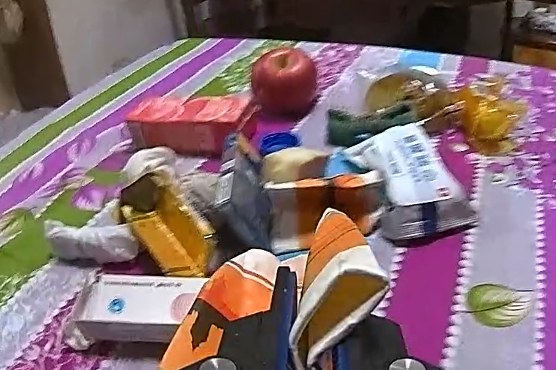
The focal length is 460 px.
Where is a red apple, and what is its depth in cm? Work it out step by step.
Pixel: (285, 72)
Edge pixels: (284, 46), (284, 115)
Span in pixels = 115 - 46 = 69 px
Physical span ≈ 7.9 cm
Depth = focal length × physical span / span in pixels = 460 × 7.9 / 69 = 52.7 cm
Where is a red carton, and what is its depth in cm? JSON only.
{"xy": [197, 127], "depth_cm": 43.8}
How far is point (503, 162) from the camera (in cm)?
41.8
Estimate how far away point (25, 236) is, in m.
0.358
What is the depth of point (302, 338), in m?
0.091
